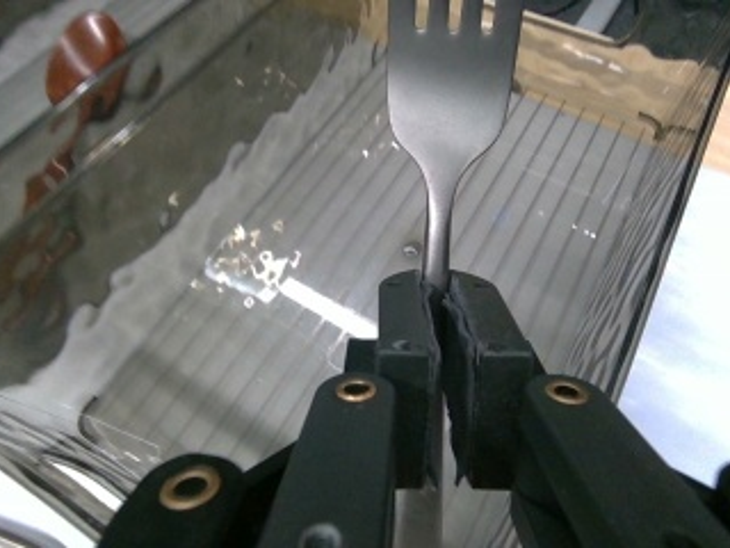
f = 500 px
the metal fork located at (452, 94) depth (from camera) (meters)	0.083
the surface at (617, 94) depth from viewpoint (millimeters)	237
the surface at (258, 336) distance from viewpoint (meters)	0.197
